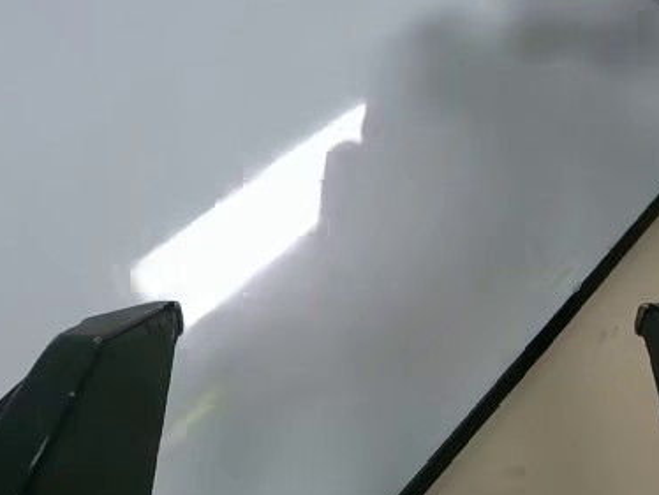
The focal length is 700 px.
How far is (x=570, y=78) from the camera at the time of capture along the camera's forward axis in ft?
0.73

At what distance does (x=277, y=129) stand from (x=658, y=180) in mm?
125

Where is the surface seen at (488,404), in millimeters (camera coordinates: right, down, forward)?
(41, 40, 176)

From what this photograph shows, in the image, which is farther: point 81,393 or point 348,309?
point 348,309

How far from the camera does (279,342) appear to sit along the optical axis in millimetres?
167

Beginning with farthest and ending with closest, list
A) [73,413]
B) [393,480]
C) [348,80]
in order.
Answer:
[348,80] → [393,480] → [73,413]

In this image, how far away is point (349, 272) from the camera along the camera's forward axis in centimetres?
17.8

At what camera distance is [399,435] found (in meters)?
0.17

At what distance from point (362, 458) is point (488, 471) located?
3.2 centimetres

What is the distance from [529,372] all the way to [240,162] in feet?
0.31

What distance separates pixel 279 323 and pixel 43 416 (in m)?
0.10

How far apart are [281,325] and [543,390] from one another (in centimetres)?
7.2

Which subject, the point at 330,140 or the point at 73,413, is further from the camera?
the point at 330,140

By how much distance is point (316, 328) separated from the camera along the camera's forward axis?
171mm

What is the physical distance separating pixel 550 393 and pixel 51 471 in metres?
0.14

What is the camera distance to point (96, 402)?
0.07 m

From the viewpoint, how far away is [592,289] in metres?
0.20

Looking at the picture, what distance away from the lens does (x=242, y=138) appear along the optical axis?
0.18 meters

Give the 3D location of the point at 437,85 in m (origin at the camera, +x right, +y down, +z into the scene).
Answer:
(0.032, -0.048, 0.206)

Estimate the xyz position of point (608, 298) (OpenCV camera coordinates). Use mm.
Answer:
(81, 15, 197)

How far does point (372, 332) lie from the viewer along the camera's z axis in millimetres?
175

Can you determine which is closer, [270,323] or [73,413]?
[73,413]

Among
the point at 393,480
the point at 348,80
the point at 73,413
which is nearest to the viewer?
the point at 73,413
